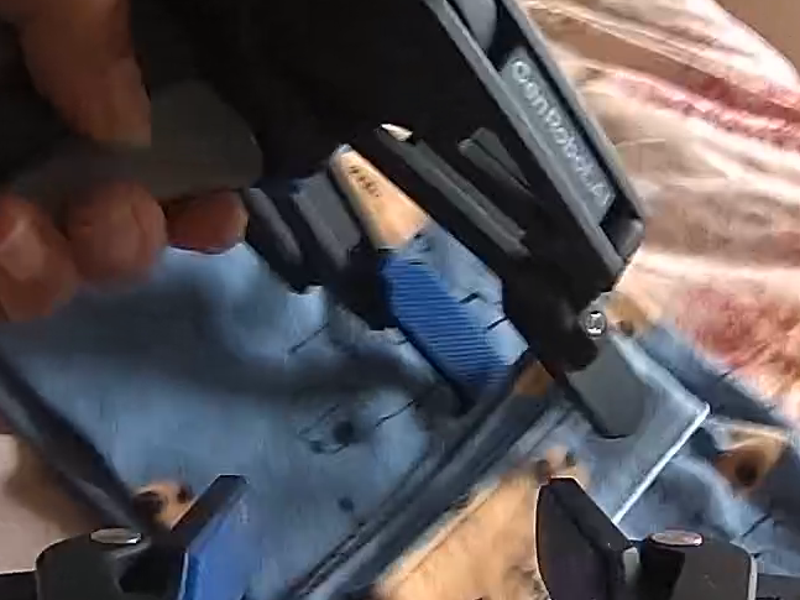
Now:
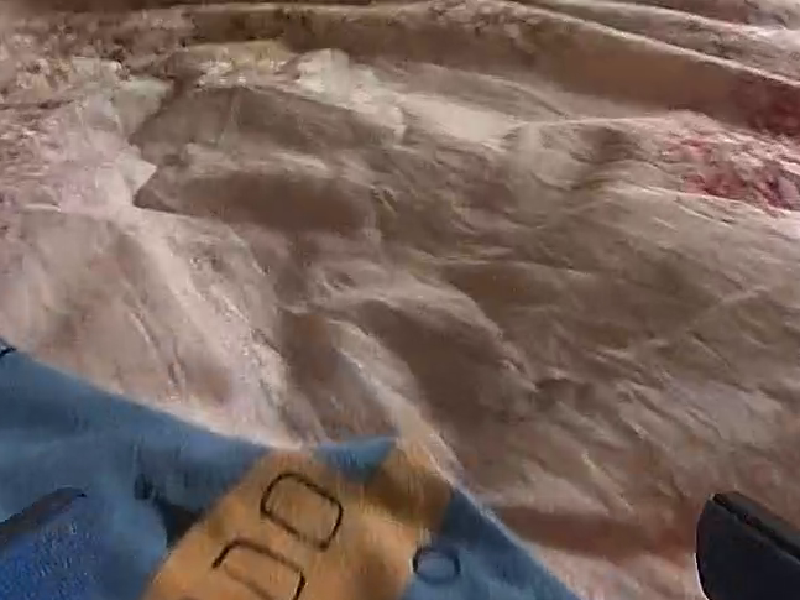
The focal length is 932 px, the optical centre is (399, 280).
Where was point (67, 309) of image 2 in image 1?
hidden
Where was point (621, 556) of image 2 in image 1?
hidden
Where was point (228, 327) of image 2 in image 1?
hidden
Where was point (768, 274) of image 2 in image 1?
[668, 135]
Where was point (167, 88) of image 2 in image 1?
hidden
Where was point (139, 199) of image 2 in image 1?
hidden
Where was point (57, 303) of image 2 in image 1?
hidden
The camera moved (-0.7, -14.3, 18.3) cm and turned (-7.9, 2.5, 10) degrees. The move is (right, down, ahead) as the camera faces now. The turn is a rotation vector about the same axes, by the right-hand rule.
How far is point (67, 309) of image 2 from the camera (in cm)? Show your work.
In image 1: hidden, so can't triangulate
Depth by eye ≈ 20.8 cm
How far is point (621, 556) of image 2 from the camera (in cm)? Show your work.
In image 1: hidden, so can't triangulate
Depth by eye ≈ 18.8 cm
